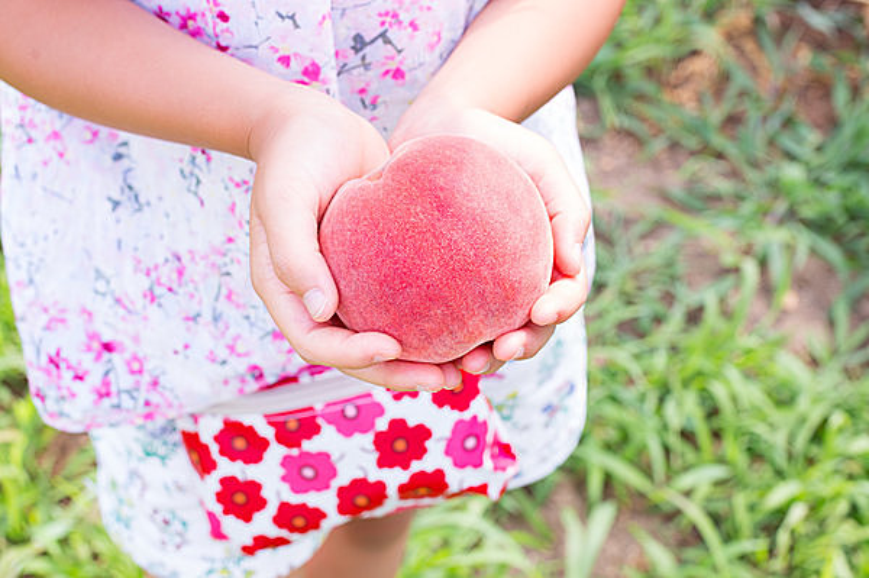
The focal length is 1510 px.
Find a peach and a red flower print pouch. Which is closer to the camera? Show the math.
Peach: pixel (439, 248), depth ≈ 52.6 cm
Red flower print pouch: pixel (345, 461), depth ≈ 62.8 cm
Compare the depths: 52.6 < 62.8
Answer: peach
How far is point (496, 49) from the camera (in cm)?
59.5
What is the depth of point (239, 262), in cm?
61.0
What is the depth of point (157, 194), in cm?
60.1
